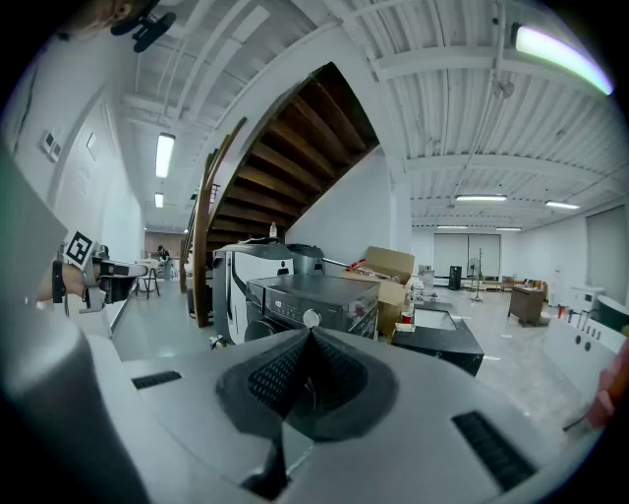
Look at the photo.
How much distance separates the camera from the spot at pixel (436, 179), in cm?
Maybe 219.8 cm.
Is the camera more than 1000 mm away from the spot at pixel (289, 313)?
no
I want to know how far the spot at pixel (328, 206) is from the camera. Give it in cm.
204.7 cm from the camera.
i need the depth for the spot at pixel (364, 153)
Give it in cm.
164.1 cm from the camera.
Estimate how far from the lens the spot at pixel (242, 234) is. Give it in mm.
It's about 2087 mm away.
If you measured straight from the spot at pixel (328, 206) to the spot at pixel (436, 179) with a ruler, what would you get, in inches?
Close to 89.3 in.
